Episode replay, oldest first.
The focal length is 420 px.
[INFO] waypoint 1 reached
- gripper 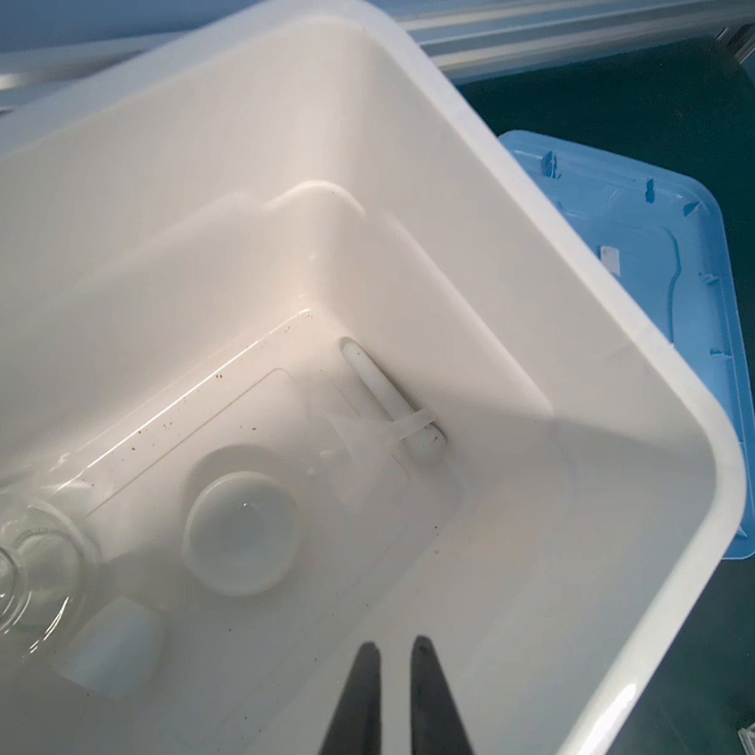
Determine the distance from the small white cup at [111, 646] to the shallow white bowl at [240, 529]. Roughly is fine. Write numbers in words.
eight centimetres
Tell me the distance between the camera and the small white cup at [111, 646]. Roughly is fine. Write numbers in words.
twenty-two centimetres
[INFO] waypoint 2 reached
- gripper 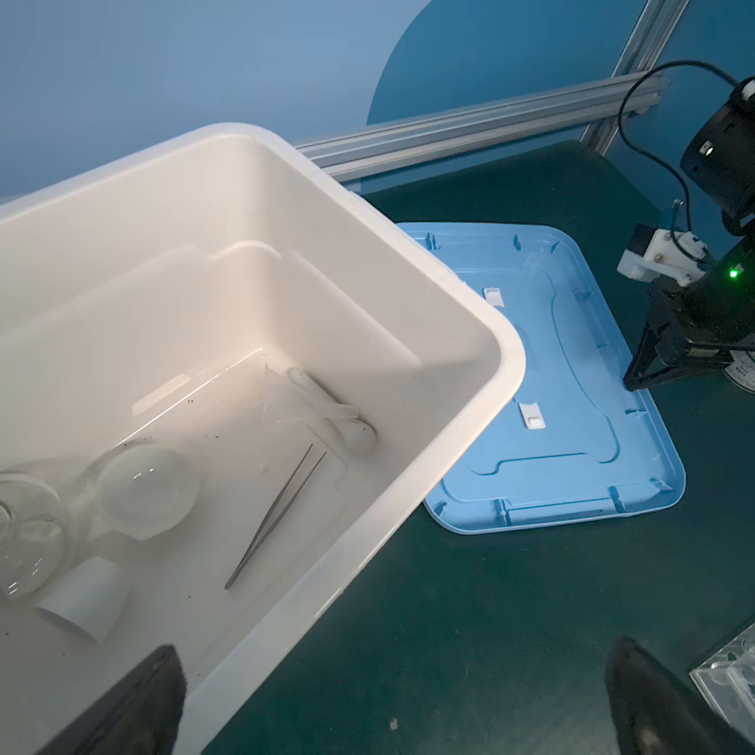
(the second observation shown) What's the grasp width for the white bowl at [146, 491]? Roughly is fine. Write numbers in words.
seven centimetres
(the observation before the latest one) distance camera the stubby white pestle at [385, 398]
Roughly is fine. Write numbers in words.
twenty-nine centimetres
